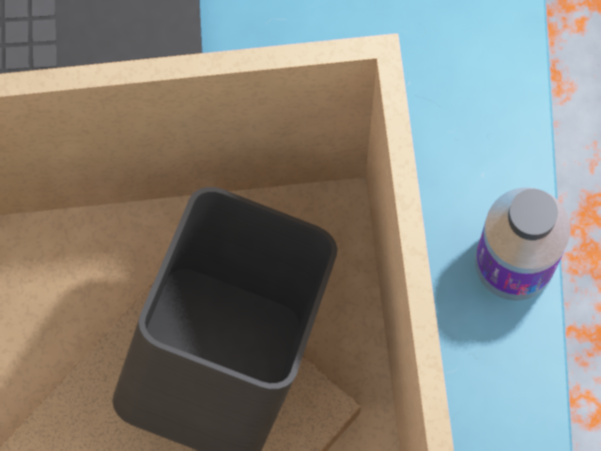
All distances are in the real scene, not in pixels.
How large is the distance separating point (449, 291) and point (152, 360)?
254 mm

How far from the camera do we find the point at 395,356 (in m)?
1.234

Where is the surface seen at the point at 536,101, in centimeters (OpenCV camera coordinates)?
(16.4, -8.6, 136.0)

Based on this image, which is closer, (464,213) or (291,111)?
(291,111)

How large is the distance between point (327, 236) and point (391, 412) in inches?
5.48

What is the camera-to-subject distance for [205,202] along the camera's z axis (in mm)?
1235

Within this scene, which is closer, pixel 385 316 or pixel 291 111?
pixel 291 111

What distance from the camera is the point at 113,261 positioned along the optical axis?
132.3cm

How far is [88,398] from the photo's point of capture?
1268 mm

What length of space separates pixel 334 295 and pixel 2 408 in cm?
23.3

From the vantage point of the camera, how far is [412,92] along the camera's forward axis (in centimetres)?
136.2

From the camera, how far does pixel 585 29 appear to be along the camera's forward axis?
2087 millimetres

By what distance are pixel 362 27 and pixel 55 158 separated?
0.261 metres

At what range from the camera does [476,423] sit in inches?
50.92

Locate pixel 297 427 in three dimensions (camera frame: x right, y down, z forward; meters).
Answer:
(-0.002, 0.130, 1.262)

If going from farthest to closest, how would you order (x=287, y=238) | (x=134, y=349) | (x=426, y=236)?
(x=426, y=236)
(x=287, y=238)
(x=134, y=349)

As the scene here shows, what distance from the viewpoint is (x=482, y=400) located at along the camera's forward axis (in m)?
1.298
